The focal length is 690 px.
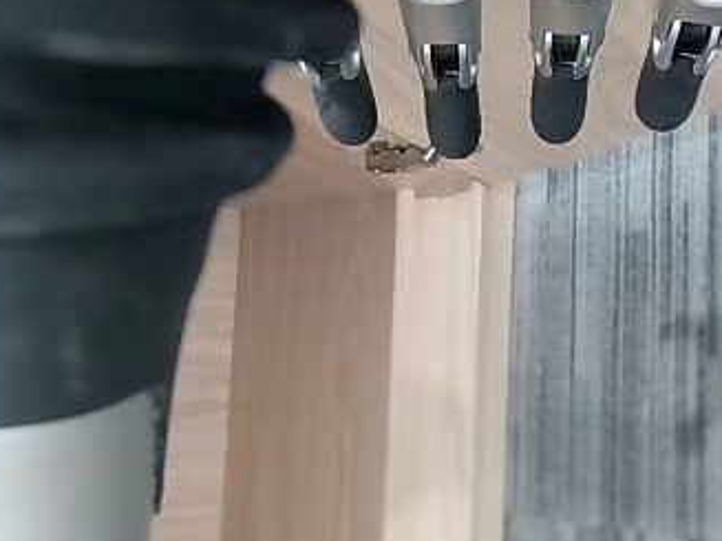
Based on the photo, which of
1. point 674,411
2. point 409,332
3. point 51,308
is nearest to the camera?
point 51,308

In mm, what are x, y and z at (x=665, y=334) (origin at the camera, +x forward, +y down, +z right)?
(617, 59, 281)

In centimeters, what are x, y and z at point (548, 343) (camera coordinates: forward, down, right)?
(68.4, 7.4, 18.9)

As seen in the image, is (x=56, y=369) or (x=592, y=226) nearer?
(x=56, y=369)

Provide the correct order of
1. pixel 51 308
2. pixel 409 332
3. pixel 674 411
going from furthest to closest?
pixel 409 332, pixel 674 411, pixel 51 308

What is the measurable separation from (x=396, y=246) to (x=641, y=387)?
0.920 ft

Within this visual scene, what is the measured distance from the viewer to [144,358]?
0.06 meters

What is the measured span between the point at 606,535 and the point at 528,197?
0.34 m

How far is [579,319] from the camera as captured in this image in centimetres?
66.7

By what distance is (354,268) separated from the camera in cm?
74.7

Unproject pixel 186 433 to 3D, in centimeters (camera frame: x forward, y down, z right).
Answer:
(78.9, 18.2, -19.3)

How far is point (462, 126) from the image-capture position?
6.39 inches

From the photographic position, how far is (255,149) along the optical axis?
62 millimetres

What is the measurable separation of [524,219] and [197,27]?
69.1 cm

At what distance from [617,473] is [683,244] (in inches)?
8.78

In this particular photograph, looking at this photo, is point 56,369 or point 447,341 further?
point 447,341

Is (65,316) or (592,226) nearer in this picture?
(65,316)

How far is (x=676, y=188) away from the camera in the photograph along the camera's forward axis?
0.63 meters

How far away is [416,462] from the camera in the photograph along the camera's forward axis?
0.69 m

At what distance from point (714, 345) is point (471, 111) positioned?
1.737 feet

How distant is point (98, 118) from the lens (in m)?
0.05

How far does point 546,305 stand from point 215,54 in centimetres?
67.0

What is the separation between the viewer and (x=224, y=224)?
2.793ft
